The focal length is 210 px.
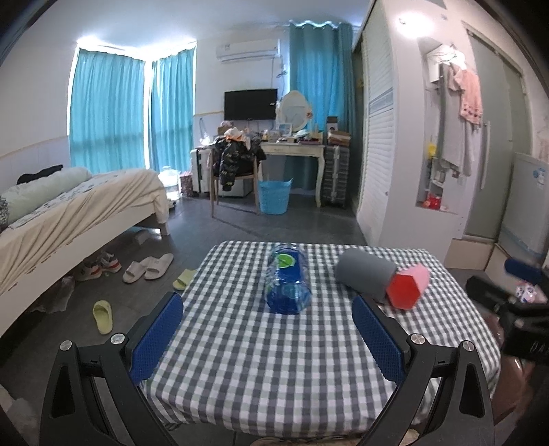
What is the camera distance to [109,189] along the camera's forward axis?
3.410 ft

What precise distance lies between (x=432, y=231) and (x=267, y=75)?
2.571 metres

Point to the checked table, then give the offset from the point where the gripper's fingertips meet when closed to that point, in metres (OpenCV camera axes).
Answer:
[275, 360], offset (0.010, 0.124, 0.101)

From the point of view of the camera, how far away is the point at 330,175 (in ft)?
7.231

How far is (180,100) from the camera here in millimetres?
2660

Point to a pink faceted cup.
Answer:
[408,286]

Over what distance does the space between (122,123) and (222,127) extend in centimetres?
174.0

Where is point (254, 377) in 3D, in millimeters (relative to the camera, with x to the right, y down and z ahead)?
(-15, 169, 208)

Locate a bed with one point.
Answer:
[69, 206]

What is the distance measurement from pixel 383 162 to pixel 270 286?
1.339 m

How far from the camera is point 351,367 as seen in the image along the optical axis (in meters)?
0.213

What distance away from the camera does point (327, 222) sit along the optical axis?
1977 mm

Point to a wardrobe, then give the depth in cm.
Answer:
[377,154], 134.8 cm

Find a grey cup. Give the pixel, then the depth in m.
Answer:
[365, 274], 0.318 m

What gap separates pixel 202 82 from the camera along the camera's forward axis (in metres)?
2.418

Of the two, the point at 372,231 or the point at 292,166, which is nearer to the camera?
the point at 372,231

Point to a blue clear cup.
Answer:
(287, 283)

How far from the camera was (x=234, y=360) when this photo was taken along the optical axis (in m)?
0.230

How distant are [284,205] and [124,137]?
8.900ft

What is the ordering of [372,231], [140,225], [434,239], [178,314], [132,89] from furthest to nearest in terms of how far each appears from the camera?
1. [132,89]
2. [140,225]
3. [372,231]
4. [434,239]
5. [178,314]

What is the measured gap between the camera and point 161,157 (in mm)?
3161

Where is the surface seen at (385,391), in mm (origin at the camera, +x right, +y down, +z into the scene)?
(143, 189, 170)

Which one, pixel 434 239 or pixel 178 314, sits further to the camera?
pixel 434 239
